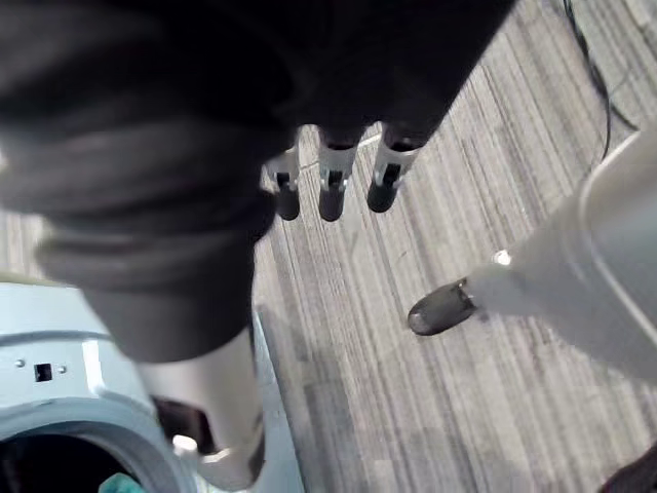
depth reading for pixel column 223, row 462: 0.072 m.
estimated depth of pixel column 25, row 313: 0.312 m.
deeper object, pixel column 101, row 345 vs pixel column 642, row 97: Pixel column 642, row 97.
viewer distance to pixel column 480, row 87: 0.574 m.
